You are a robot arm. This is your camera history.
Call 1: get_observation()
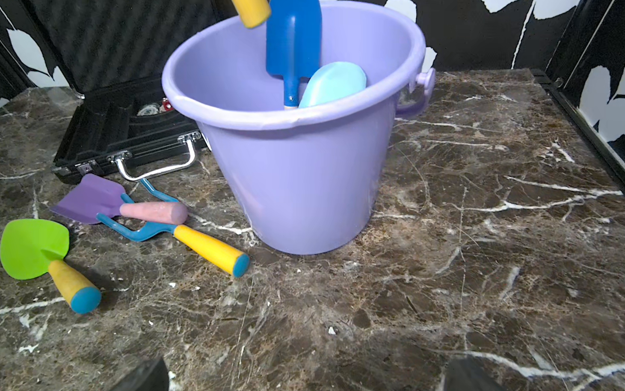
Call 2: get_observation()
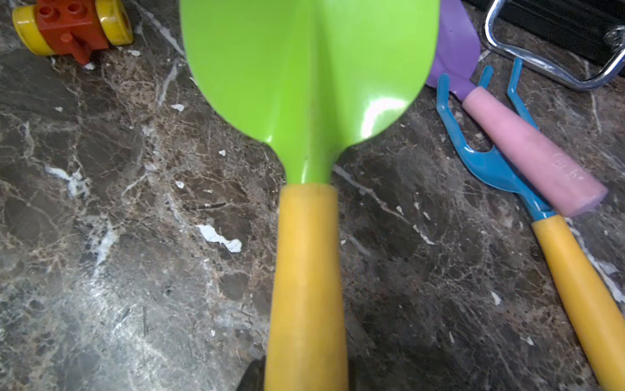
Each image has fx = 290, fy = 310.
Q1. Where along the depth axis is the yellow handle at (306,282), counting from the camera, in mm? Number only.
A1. 70

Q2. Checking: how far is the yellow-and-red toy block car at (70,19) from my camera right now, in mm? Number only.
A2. 177

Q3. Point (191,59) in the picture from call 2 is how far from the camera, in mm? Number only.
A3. 80

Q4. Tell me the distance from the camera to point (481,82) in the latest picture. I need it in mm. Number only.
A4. 223

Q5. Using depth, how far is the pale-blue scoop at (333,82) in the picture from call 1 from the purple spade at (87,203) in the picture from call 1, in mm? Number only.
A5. 365

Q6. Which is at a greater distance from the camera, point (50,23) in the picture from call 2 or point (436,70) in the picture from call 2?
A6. point (436,70) in the picture from call 2

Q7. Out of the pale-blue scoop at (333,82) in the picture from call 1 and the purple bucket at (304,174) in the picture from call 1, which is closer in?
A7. purple bucket

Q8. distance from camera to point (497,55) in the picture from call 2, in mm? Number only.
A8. 257

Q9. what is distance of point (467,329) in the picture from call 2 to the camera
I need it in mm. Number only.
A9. 180

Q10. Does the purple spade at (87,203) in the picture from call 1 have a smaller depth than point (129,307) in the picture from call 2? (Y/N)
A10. N

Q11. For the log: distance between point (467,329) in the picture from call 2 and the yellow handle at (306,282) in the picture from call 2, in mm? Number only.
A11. 158

